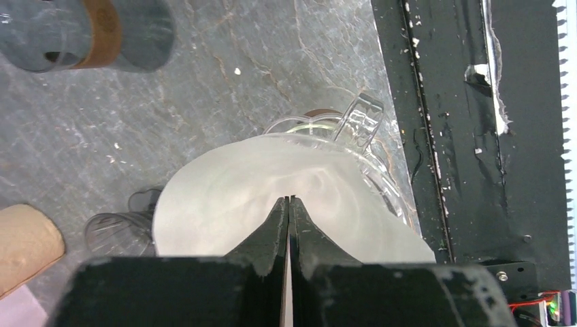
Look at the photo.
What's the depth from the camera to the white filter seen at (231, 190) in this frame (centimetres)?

13.3cm

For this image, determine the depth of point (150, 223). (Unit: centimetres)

34.1cm

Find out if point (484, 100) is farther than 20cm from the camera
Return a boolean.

true

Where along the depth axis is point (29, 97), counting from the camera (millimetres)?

392mm

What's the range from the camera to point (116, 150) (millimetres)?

395mm

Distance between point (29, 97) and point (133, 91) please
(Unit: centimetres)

16.3cm

